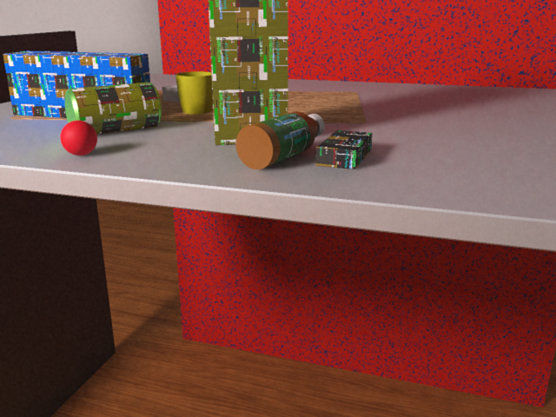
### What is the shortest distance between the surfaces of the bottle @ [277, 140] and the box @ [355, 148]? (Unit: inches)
0.6

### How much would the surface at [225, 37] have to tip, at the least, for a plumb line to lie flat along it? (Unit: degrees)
0

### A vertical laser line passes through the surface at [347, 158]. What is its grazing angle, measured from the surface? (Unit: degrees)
0

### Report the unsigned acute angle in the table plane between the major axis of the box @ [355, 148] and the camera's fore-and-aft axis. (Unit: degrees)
20

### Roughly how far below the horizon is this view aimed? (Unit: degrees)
20

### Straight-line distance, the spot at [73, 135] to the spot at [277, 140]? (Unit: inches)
9.7

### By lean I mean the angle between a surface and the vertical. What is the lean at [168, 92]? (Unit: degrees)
1

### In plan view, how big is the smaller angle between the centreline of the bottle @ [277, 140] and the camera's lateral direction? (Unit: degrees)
58

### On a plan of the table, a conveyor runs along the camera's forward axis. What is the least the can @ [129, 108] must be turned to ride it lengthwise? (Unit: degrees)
58

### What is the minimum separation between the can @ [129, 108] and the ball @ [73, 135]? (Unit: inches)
2.3

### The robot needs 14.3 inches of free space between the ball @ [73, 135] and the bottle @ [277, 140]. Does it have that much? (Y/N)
N.

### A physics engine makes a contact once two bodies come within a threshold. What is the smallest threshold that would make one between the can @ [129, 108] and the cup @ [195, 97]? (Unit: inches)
3.1

